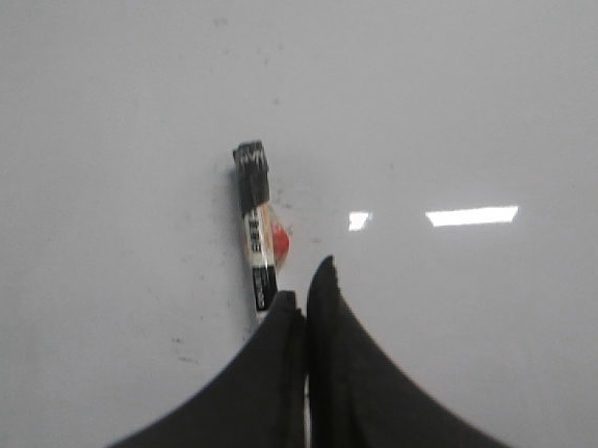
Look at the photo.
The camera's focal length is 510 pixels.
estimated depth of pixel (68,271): 342 millimeters
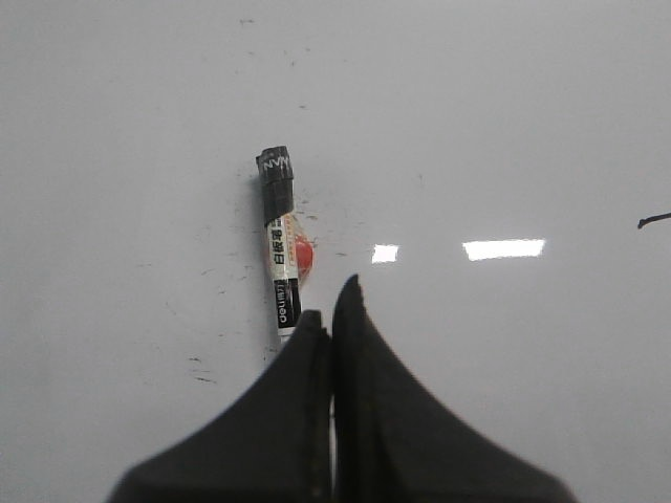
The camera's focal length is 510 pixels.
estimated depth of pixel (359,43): 347 millimeters
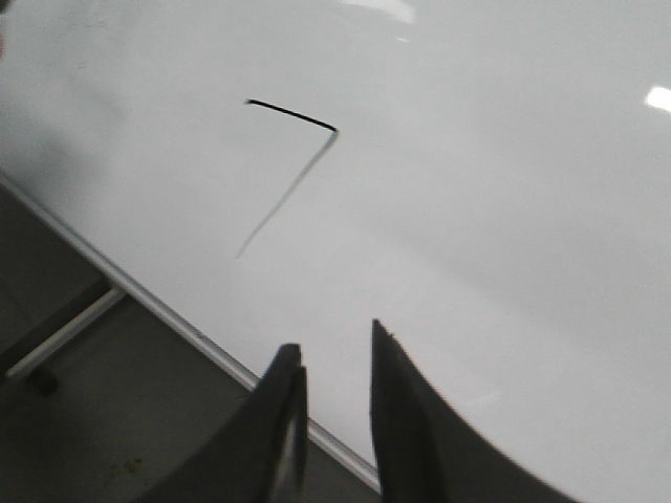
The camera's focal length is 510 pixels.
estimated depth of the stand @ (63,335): 1214 millimeters
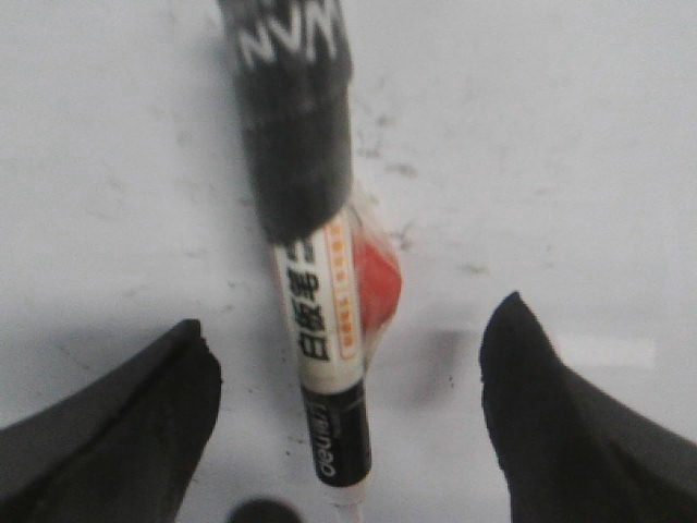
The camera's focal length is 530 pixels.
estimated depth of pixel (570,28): 108 millimeters
